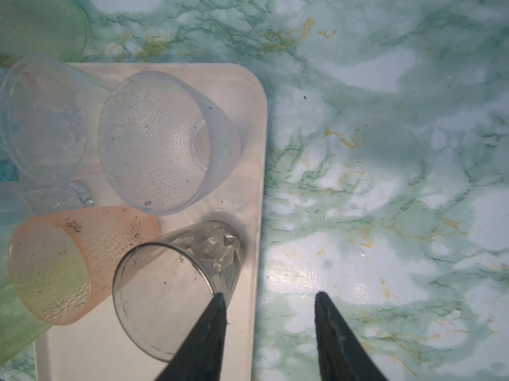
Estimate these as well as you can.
Would the pale green tumbler at [8, 36] survive a crop that discards the right half of the image?
1) no 2) yes
2
What sign is the tray at [88, 350]'s horizontal offset from centre if leftward counts as positive, negative or positive?
1) positive 2) negative
1
From which side should air be blown at the pale green tumbler at [8, 36] to move it toward the photo's middle, right or left?
1) left 2) right
1
